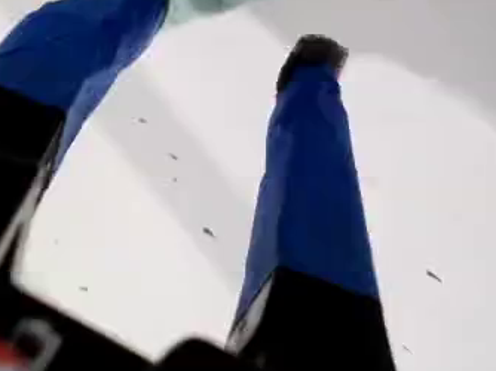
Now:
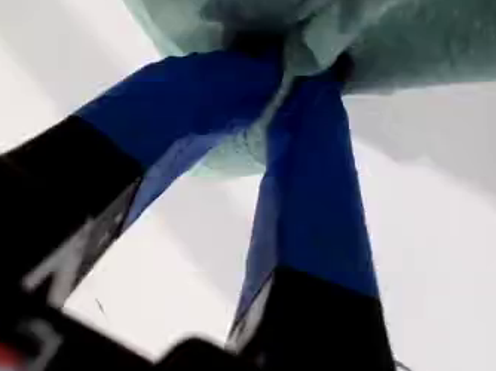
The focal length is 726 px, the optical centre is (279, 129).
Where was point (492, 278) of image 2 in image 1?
[395, 196]
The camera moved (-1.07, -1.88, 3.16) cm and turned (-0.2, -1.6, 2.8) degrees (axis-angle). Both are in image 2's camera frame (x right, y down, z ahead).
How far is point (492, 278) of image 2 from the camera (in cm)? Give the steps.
Match in image 1: (395, 196)
Lens distortion: small
Corrected for the turn = (395, 196) rotated by (0.2, 1.6, -2.8) degrees = (419, 188)
Disparity in y = 188 - 278 = -90 px
Pixels from centre = 188 - 129 = 59 px
Depth = (focal length * move down - pixels from centre * move ahead) / disparity = (726 * (-1.88) - 59 * 3.16) / (-90) = (-1364.88 - 186.44) / (-90) = -1551.32 / (-90) = 17.2 cm
